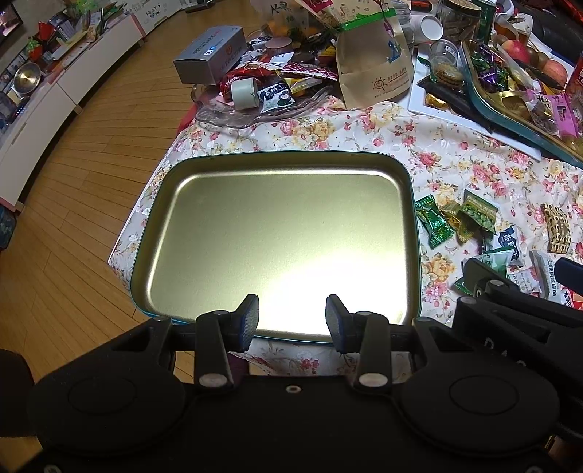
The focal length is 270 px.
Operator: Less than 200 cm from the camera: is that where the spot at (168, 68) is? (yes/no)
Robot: Yes
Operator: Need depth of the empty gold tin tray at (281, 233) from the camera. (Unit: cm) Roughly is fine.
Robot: 31
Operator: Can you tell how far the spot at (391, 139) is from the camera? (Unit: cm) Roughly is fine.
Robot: 33
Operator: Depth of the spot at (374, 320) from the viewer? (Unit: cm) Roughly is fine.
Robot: 9
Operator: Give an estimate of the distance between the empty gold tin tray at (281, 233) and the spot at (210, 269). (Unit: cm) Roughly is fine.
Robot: 9
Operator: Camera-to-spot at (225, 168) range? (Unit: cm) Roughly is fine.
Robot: 35
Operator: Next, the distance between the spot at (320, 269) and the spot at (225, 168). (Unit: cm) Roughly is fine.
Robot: 19
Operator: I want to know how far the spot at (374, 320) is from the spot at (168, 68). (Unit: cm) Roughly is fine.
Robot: 156
